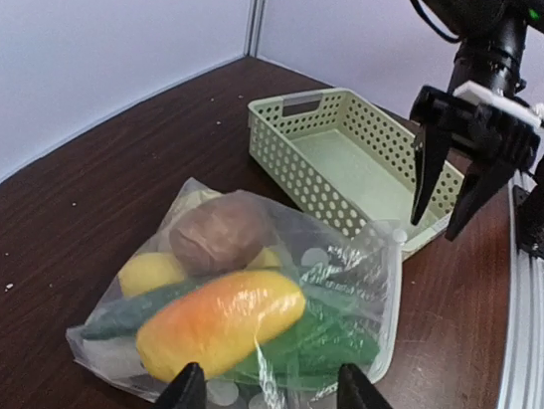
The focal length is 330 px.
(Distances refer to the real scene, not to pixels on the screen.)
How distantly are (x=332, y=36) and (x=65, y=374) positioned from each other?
82.8 cm

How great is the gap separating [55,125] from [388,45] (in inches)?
27.77

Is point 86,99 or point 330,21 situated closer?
point 86,99

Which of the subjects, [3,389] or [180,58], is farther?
[180,58]

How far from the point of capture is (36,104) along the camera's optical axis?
0.412m

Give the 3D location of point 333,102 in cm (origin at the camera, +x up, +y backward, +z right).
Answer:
(17.4, -55.0, 10.6)

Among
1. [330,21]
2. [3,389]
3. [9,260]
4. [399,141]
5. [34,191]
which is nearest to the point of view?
[3,389]

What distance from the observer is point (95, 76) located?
1.611ft

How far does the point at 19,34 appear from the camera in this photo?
1.086 ft

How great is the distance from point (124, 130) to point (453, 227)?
494 mm

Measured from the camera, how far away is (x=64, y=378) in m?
0.237

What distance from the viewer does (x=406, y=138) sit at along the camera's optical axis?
0.484m

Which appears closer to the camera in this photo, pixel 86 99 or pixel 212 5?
pixel 86 99

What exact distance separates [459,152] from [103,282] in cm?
36.8

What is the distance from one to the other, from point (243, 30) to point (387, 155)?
0.535 meters

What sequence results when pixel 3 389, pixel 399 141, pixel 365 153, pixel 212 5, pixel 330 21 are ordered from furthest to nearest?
pixel 330 21 → pixel 212 5 → pixel 365 153 → pixel 399 141 → pixel 3 389

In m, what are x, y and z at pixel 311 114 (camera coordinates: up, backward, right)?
(0.147, -0.535, 0.066)

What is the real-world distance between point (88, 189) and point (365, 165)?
0.423 metres

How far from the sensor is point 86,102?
19.66 inches

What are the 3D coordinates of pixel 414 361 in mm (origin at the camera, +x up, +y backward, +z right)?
(-166, -306, 151)

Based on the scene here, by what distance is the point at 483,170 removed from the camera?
8.61 inches

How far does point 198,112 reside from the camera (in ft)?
1.898

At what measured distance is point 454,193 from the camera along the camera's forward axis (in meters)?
0.434
